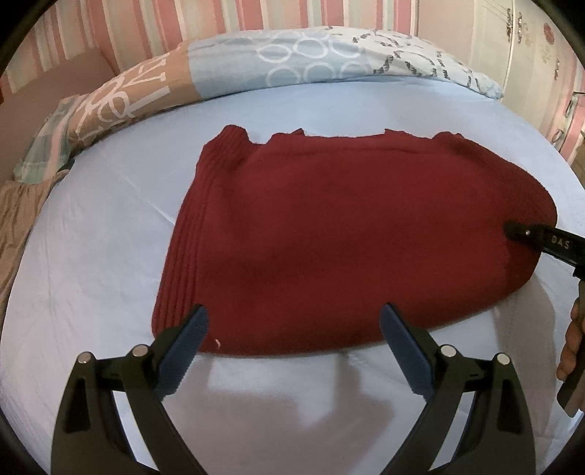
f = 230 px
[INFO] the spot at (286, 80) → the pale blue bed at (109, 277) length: 23.4 inches
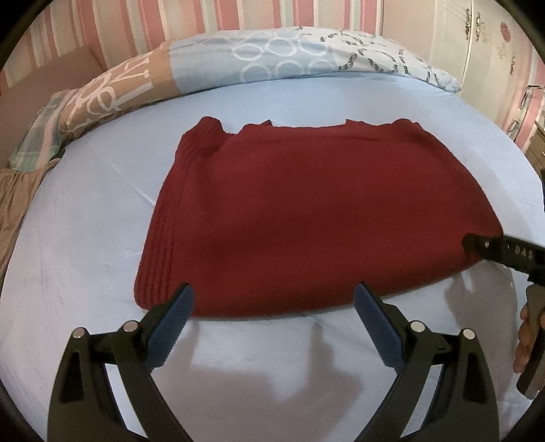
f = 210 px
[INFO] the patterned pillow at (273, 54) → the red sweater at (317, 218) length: 22.2 inches
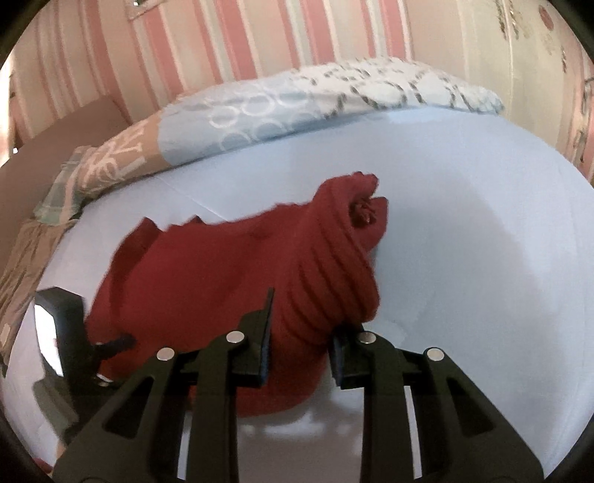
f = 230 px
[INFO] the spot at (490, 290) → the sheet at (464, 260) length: 2.0 inches
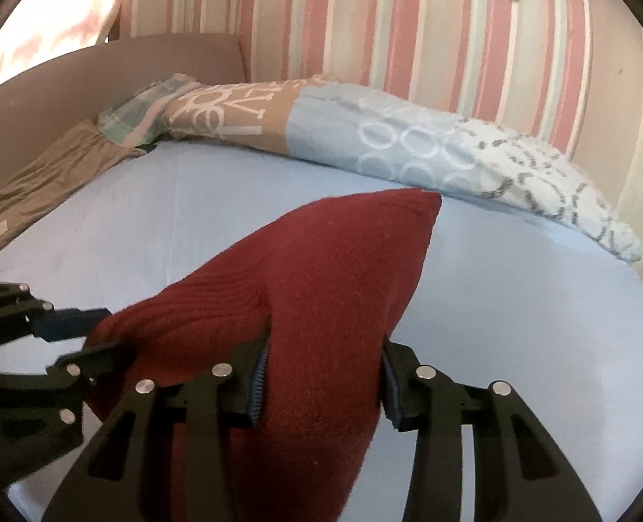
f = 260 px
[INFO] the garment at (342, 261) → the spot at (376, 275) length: 0.7 inches
